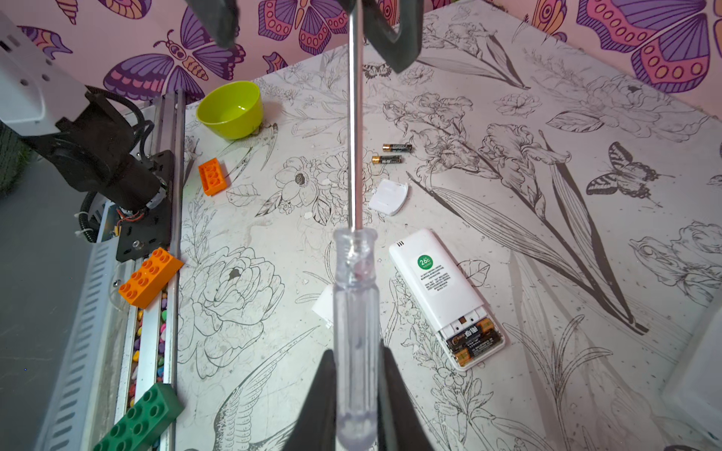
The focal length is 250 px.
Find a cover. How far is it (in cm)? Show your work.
Position in the image: (389, 197)
Edges: (375, 190), (404, 203)
Size in pixels = √((404 - 375)² + (203 - 190)²) = 32 px
True size ≈ 4.3 cm
Depth = focal length × true size / size in pixels = 250 × 4.3 / 32 = 33.6 cm
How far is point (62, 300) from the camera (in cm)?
33.6
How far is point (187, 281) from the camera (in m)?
0.325
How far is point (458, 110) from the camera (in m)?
0.406
